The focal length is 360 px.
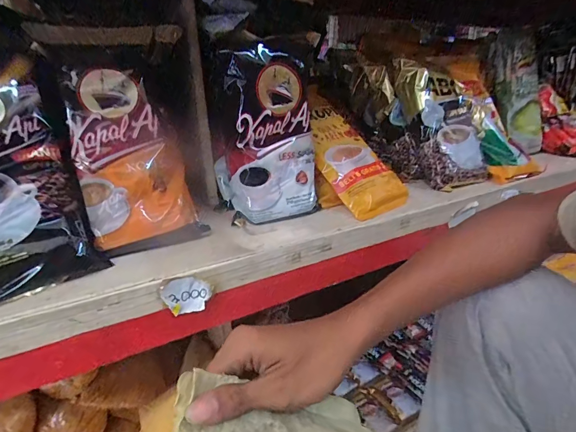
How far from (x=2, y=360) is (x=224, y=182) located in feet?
0.93

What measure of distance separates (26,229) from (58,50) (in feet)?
0.57

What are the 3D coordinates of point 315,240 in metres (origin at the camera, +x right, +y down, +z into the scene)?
(0.030, 0.026, 0.379)

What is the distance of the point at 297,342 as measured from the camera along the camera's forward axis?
0.25m

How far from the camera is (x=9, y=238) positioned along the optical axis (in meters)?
0.29

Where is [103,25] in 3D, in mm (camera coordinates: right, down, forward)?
(-179, -185, 345)

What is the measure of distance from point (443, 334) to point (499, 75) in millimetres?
679

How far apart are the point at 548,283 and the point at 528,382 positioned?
0.09m

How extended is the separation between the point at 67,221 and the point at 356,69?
1.639 feet

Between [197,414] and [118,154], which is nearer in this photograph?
[197,414]

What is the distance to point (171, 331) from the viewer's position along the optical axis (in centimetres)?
32.2

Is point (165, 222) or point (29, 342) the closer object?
point (29, 342)

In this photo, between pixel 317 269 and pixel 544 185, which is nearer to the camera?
pixel 317 269

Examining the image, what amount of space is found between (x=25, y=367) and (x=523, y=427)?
1.450 ft

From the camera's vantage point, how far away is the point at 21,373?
270 millimetres

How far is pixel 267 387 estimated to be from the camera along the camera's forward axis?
234 mm

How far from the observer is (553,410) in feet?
1.05

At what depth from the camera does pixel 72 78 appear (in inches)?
13.52

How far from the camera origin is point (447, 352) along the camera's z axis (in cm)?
37.7

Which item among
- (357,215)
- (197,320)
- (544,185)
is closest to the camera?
(197,320)

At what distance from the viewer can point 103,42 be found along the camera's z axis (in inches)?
13.70

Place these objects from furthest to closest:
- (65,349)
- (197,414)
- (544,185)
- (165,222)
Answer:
1. (544,185)
2. (165,222)
3. (65,349)
4. (197,414)

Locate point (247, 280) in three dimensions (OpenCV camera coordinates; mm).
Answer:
(-40, 63, 350)
